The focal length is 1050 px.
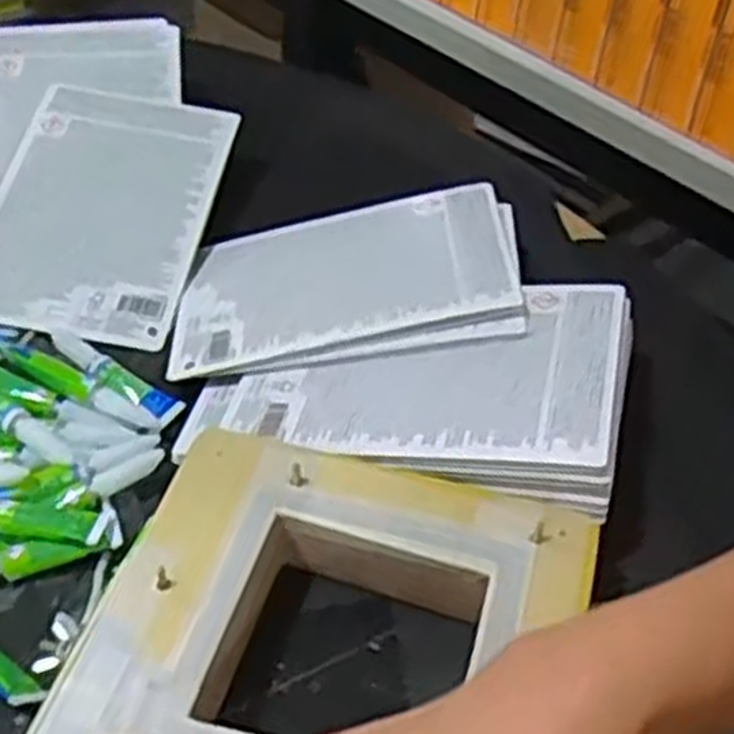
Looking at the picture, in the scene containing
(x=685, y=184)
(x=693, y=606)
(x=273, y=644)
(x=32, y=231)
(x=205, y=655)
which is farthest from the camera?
(x=685, y=184)

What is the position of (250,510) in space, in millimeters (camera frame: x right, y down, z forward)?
(-46, 56, 414)

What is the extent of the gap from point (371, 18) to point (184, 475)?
1.761 ft

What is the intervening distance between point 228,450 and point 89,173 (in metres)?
0.231

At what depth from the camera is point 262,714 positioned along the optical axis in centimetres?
39.5

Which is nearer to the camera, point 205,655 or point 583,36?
point 205,655

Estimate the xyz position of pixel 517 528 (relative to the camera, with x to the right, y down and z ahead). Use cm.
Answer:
(5.8, 6.2, 40.8)

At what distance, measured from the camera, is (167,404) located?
1.607 feet

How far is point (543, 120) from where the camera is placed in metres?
0.737

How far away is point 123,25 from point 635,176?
0.343m

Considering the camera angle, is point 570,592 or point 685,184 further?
point 685,184

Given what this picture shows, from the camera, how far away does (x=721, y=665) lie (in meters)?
0.270

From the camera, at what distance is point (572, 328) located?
1.549ft

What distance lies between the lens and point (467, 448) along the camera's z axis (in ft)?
1.400

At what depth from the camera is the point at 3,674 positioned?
0.397 metres

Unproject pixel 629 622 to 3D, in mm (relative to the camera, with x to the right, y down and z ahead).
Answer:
(70, 68, 283)

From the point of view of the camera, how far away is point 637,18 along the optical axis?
655mm

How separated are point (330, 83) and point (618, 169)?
0.202 metres

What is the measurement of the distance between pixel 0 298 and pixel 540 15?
417 millimetres

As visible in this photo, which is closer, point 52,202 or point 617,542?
point 617,542

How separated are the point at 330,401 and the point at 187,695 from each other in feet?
0.489

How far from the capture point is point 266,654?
0.411 m

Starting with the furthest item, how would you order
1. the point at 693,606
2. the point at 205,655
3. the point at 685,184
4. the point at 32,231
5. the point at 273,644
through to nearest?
the point at 685,184 → the point at 32,231 → the point at 273,644 → the point at 205,655 → the point at 693,606
